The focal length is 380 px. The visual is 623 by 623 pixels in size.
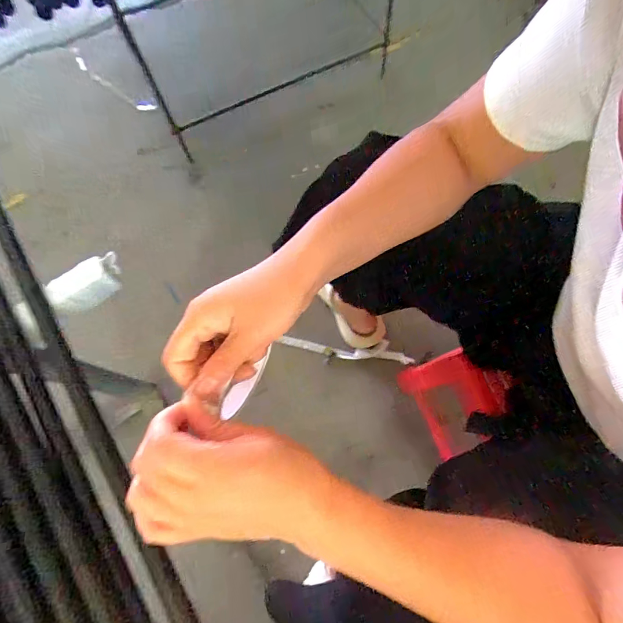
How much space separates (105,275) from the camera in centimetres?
35.1

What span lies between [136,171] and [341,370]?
0.804m

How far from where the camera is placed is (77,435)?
28.9 centimetres

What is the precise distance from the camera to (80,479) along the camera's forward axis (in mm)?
277

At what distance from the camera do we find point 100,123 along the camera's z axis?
1088mm

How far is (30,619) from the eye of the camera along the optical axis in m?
0.238

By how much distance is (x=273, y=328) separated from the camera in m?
0.266

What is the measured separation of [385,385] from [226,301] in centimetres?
64.0

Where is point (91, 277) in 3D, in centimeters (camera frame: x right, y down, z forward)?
(-20.2, -3.1, 34.6)

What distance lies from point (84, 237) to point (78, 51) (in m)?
0.539

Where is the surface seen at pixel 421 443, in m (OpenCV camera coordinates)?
(0.232, 0.279, 0.798)

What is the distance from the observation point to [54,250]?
38.44 inches

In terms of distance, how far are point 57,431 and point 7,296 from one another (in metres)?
0.140

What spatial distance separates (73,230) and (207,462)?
3.198 feet

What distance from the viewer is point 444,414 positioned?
0.683 m

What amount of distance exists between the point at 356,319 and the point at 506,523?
49.6 centimetres

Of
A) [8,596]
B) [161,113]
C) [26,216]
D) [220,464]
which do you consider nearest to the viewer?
[220,464]

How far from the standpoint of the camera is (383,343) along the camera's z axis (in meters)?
0.807

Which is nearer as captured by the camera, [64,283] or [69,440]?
[69,440]

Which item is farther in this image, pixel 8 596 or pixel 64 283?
pixel 64 283

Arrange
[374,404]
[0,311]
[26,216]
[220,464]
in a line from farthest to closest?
[26,216] → [374,404] → [0,311] → [220,464]

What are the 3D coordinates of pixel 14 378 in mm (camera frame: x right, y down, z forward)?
(-237, 53, 301)

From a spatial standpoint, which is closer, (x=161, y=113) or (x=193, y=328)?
(x=193, y=328)
